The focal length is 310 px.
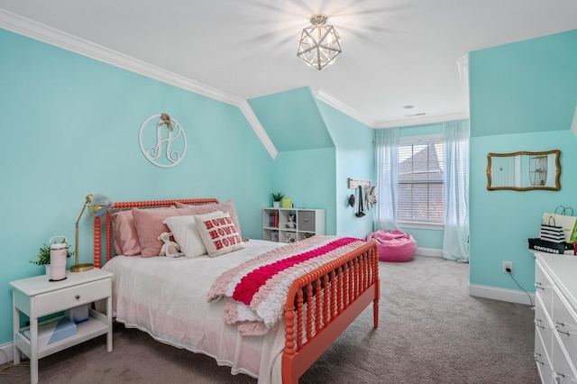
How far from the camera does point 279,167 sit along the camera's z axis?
4.93 m

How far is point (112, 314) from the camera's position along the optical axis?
7.92 ft

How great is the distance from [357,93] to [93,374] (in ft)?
12.6

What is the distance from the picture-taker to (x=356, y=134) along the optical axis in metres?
5.20

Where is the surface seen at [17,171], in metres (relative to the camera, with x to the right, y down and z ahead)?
(-1.99, -0.15, 2.27)

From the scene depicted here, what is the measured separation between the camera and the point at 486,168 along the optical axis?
3.40m

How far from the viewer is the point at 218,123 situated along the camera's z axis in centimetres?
393

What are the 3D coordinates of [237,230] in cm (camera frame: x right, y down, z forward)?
(-53, 40, 323)

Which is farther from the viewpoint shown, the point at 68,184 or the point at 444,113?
the point at 444,113

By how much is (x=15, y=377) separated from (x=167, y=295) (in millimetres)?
1101

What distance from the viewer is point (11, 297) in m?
2.25

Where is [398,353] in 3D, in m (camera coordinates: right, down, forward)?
(0.81, 1.20, 2.29)

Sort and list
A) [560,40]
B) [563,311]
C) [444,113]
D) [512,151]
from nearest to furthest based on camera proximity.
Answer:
[563,311]
[560,40]
[512,151]
[444,113]

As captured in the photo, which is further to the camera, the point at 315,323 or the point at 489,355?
the point at 489,355

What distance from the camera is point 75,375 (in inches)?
80.3

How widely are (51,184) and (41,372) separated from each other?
1.34 metres

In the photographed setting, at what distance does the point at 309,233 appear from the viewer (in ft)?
14.7

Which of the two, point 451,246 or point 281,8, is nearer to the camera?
point 281,8

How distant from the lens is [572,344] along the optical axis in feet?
4.17

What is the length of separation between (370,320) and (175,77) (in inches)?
125

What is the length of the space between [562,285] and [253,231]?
3.55 metres

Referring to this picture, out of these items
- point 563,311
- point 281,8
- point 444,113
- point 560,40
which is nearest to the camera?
point 563,311

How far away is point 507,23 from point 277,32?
174cm
